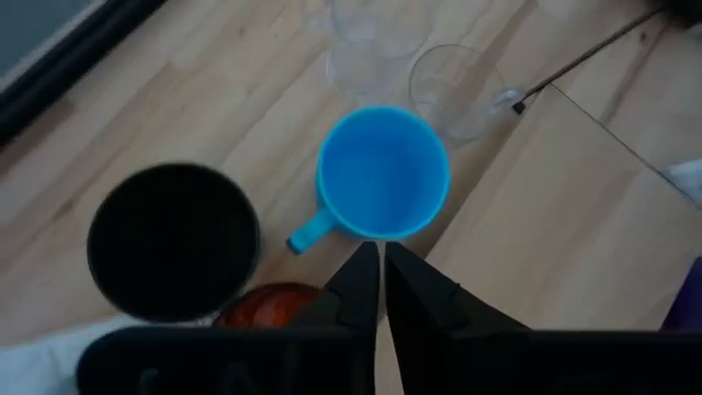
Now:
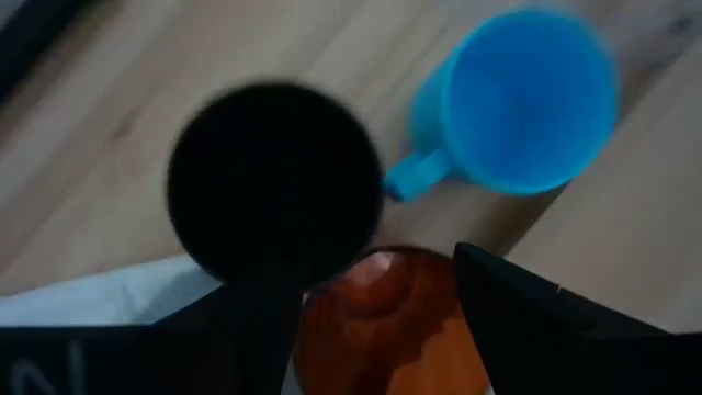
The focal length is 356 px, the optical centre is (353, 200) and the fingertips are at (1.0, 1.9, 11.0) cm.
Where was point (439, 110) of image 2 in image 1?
[317, 182]
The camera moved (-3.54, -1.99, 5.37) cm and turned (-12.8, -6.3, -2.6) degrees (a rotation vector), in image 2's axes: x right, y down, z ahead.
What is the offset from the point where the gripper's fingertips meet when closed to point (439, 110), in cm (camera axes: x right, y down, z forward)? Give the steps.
In image 1: (317, 182)
Lens distortion: small
With the camera's turn undone = (317, 182) rotated by (12.8, 6.3, 2.6) degrees = (359, 99)
Shift in x = 359 - 439 = -80 px
Pixels from centre = 359 - 353 = 6 px
Depth = (focal length * move right - pixels from centre * move ahead) / shift = (356 * (-3.54) - 6 * 5.37) / (-80) = (-1260.24 - 32.22) / (-80) = -1292.46 / (-80) = 16.2 cm
Right of the camera = (x - centre x) * depth / focal length = (439 - 353) * 16.2 / 356 = 3.9 cm
Down from the camera = (y - centre y) * depth / focal length = (110 - 200) * 16.2 / 356 = -4.1 cm
From the fingertips = (right, down, depth) - fingertips = (3.9, -4.1, 16.2) - (1.0, 1.9, 11.0) = (2.9, -6.0, 5.2) cm
Would the fingertips close on that exact spot? no
